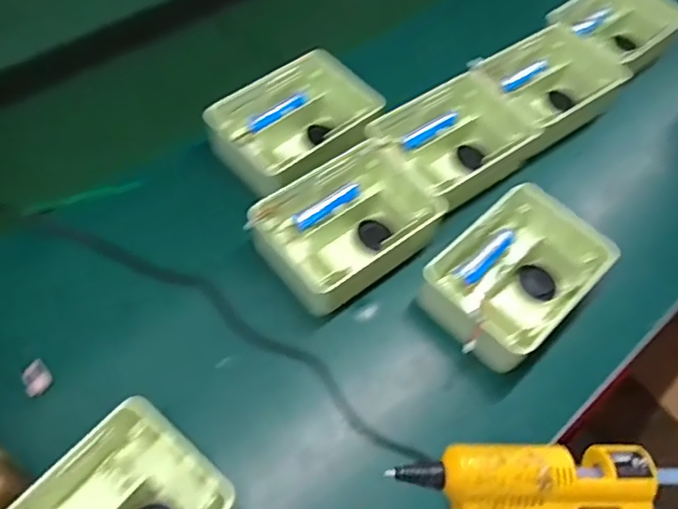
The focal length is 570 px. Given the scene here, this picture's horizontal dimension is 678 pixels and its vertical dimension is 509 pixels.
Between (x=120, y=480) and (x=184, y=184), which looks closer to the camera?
(x=120, y=480)

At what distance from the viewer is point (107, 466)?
40.0 centimetres

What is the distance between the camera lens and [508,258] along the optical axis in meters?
0.498

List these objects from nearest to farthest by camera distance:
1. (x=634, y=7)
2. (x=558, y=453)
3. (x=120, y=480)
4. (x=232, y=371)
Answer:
(x=558, y=453)
(x=120, y=480)
(x=232, y=371)
(x=634, y=7)

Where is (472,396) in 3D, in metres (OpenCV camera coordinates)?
(0.113, 0.120, 0.478)

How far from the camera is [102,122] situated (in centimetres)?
61.0

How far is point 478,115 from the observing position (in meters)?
0.579

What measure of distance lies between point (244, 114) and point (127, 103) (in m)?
0.155

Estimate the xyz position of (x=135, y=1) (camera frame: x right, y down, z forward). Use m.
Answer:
(-0.312, -0.388, 0.879)

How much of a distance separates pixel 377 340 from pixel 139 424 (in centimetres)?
19.9

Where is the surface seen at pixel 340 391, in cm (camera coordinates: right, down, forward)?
(0.1, 11.0, 45.2)

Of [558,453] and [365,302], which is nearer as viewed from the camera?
[558,453]

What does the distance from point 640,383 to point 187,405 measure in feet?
2.789

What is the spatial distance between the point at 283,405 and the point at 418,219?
19.5 centimetres

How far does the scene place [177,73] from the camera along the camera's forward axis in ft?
2.061

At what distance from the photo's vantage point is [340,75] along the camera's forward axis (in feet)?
1.931

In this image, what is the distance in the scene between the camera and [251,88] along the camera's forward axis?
1.824 ft

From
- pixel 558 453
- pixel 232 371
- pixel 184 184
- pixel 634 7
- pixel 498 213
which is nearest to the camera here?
pixel 558 453

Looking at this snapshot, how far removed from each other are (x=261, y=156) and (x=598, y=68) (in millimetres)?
387

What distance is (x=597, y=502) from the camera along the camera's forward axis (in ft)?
0.973

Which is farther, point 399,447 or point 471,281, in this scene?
point 471,281

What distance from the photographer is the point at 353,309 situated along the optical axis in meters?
0.491

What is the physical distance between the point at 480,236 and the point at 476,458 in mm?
255
